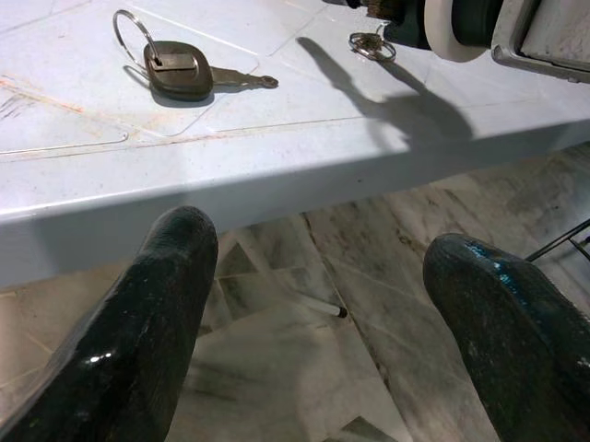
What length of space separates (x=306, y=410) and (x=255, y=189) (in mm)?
781

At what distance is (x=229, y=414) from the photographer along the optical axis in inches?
31.53

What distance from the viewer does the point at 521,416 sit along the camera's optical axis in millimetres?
65

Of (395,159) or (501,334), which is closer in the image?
(501,334)

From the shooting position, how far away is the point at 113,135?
16.4 centimetres

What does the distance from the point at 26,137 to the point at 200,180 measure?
0.232 feet

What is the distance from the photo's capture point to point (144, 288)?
64mm

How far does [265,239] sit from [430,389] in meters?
0.561

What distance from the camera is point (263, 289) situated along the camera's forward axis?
0.933 metres

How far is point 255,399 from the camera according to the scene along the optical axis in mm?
819

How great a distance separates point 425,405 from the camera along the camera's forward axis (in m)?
0.879

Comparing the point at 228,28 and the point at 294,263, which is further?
the point at 294,263

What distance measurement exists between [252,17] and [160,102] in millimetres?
142

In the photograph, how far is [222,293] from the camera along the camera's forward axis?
90.4 centimetres

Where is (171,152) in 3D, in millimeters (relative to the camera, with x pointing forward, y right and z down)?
(168, -56, -30)

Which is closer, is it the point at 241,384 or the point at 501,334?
the point at 501,334

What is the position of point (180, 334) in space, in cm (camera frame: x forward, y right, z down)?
(7.2, -2.3, 2.3)

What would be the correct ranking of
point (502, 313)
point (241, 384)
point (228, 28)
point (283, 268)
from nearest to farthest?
point (502, 313)
point (228, 28)
point (241, 384)
point (283, 268)

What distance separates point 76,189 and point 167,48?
0.090 m

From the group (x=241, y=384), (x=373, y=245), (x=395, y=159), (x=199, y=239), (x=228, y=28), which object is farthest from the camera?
(x=373, y=245)

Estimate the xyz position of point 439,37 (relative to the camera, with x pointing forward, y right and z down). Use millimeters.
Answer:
(184, 71, -90)

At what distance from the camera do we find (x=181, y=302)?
72mm

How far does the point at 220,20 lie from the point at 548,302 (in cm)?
27.5
